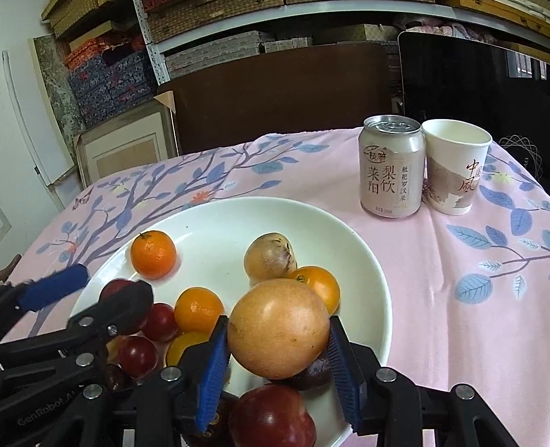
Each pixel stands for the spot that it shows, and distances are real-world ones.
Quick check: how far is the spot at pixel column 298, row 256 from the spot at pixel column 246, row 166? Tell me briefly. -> About 211 millimeters apart.
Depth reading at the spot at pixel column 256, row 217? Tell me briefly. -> Its depth is about 261 millimeters.
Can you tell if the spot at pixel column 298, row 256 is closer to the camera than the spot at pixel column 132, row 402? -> no
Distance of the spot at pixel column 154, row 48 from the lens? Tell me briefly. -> About 887 millimeters from the camera.
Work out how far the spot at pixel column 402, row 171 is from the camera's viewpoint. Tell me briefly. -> Close to 218 millimeters.
